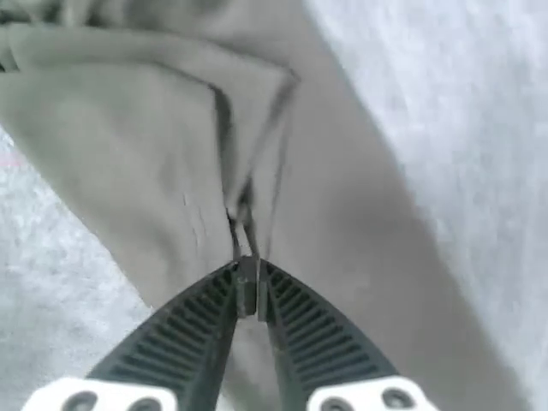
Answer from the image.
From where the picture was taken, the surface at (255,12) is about 6.3 in away.
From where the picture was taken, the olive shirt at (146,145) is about 6.3 in away.
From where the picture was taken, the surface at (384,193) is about 7.5 in away.
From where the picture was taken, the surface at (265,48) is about 6.5 in away.
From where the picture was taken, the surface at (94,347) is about 8.3 in away.
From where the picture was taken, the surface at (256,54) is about 6.4 in away.
